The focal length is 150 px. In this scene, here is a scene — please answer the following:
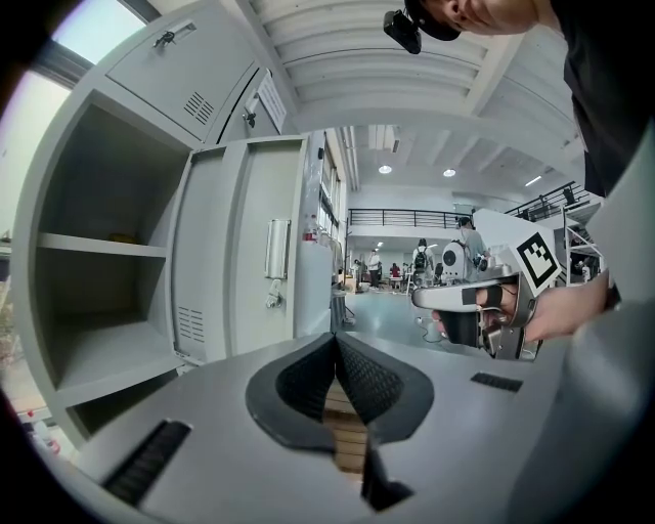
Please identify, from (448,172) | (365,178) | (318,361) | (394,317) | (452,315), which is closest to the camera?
(318,361)

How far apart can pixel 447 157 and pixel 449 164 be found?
0.367 meters

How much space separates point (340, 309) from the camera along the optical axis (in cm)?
194.4

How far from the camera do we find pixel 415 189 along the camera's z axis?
537.1 cm

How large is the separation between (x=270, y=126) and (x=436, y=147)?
5613 millimetres

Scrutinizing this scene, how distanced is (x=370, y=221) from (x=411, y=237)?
176.2cm

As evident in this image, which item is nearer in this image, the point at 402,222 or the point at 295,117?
the point at 295,117

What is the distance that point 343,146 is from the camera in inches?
174.18

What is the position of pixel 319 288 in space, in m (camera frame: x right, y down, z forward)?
(-0.069, 0.198, 1.041)

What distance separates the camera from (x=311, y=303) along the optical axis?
0.910 m

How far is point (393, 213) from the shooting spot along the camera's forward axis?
5.825m

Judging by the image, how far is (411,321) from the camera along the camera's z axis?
7.760 feet

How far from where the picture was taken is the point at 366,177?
5920 millimetres

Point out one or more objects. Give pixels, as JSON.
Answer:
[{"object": "open door", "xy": [257, 277]}]

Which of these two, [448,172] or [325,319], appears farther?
[448,172]

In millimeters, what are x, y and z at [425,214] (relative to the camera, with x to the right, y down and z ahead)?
(3725, -1756, 5362)

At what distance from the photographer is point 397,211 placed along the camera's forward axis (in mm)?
5763

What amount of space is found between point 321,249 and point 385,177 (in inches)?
238.69
